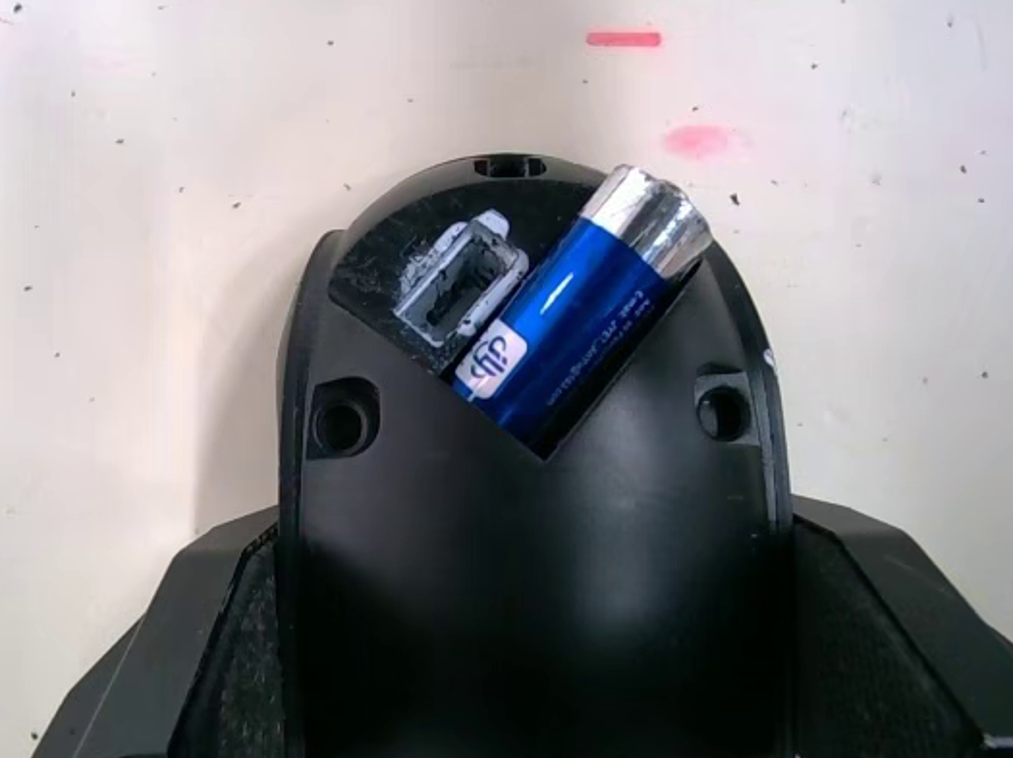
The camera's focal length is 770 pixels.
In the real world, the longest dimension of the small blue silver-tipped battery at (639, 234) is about 32 mm.
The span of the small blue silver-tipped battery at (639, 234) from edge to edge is 12 mm.
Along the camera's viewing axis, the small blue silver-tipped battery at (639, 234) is 81 mm out.
